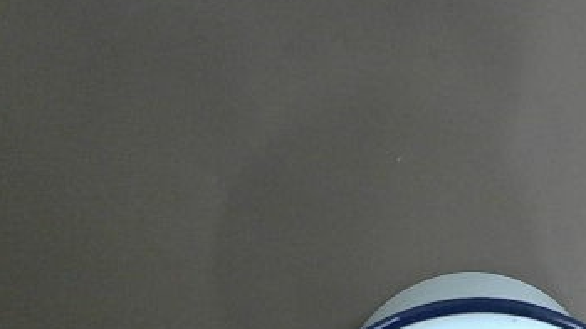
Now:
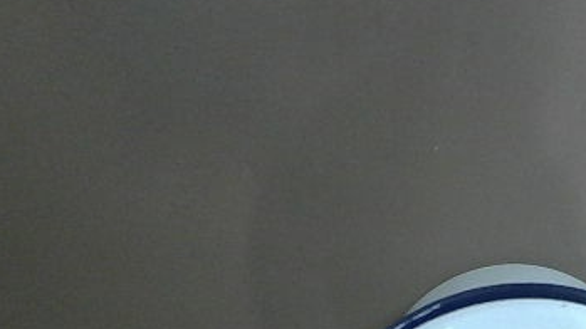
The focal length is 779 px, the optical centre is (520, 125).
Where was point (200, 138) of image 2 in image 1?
[166, 147]
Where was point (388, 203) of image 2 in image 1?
[350, 212]
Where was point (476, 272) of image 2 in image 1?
[436, 281]
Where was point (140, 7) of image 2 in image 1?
[107, 17]
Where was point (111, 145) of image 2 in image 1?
[77, 152]
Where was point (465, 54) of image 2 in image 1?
[428, 68]
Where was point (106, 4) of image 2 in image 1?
[73, 13]
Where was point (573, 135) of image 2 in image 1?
[530, 148]
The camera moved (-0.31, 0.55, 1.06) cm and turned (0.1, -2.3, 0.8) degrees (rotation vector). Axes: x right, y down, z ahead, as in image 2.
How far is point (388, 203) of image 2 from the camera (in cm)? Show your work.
Match in image 1: (350, 212)
Lens distortion: small
With the camera's turn undone = (350, 212) rotated by (-0.1, 2.3, -0.8) degrees = (384, 215)
Shift in y = 215 - 203 = 12 px
Pixels from centre = 215 - 125 = 90 px
Depth = (focal length * move down - pixels from centre * move ahead) / shift = (779 * 0.55 - 90 * 1.06) / 12 = (428.45 - 95.4) / 12 = 333.05 / 12 = 27.8 cm
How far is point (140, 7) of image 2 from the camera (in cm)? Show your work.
Match in image 1: (107, 17)
Lens distortion: small
With the camera's turn undone = (107, 17) rotated by (-0.1, 2.3, -0.8) degrees = (145, 26)
Shift in y = 26 - 7 = 19 px
Pixels from centre = 26 - 125 = -99 px
Depth = (focal length * move down - pixels from centre * move ahead) / shift = (779 * 0.55 - (-99) * 1.06) / 19 = (428.45 - (-104.94)) / 19 = 533.39 / 19 = 28.1 cm
